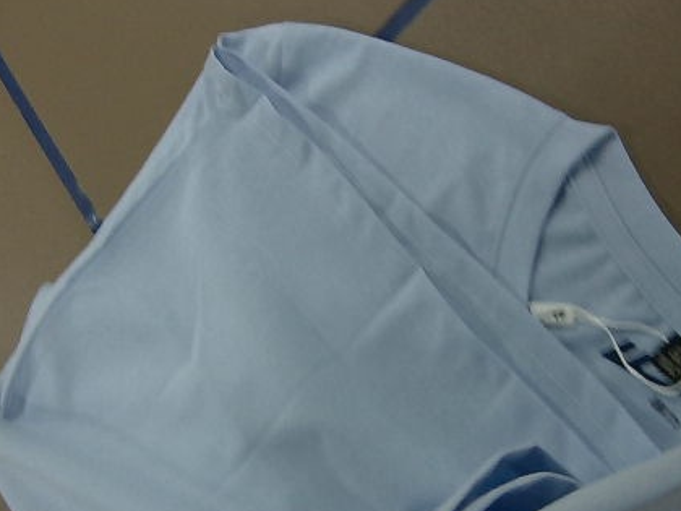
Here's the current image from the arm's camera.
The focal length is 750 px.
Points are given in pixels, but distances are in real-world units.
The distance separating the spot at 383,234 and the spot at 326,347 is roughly 6 centimeters.
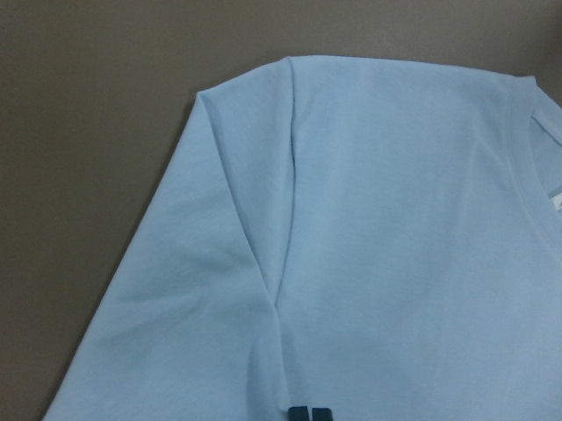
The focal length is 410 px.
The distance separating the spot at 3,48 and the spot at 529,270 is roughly 29 centimeters.
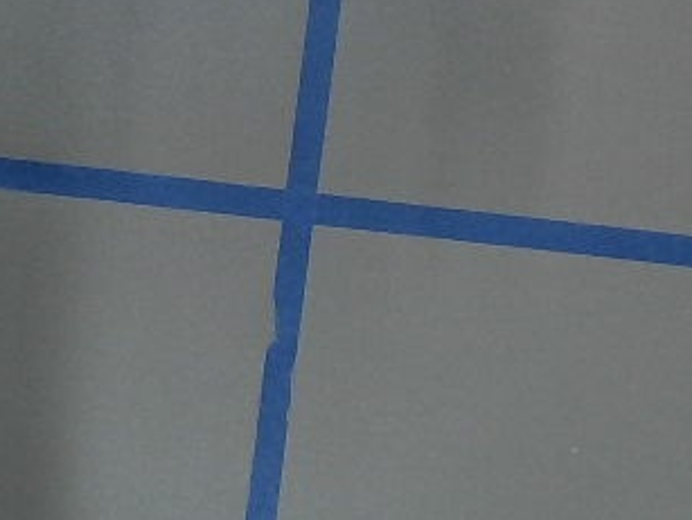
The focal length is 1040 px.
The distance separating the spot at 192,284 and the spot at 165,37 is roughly 8 centimeters.
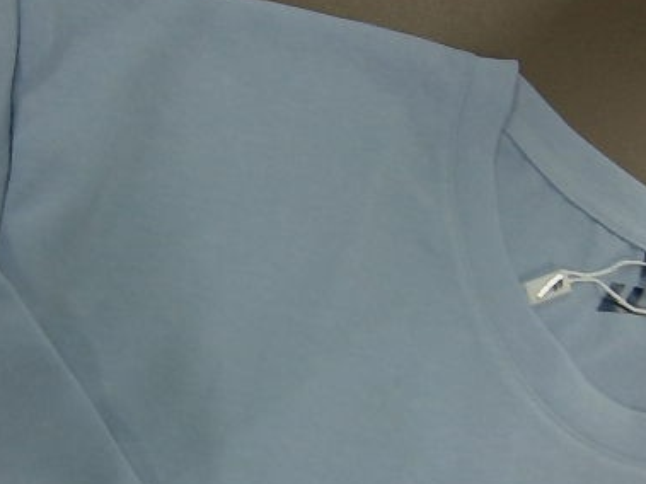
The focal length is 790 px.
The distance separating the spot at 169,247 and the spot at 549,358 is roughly 13 centimeters.
